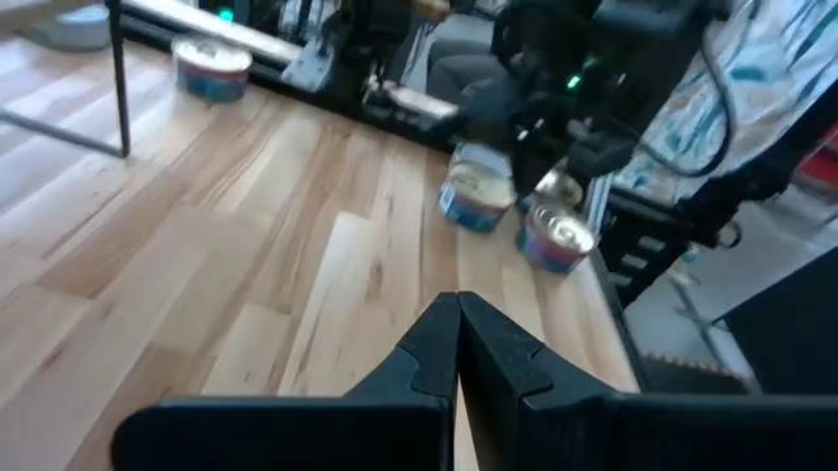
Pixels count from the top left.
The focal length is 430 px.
(1) The gripper needs to line up with the gold-lidded can @ <557, 241>; what side-to-side move does that take? (Unit: m)
Solution: right 0.137 m
(2) How far ahead of the fingertips is the gold-lidded can @ <557, 241>, measured along the gripper's pointing direction? (Unit: m)
Solution: approx. 0.341 m
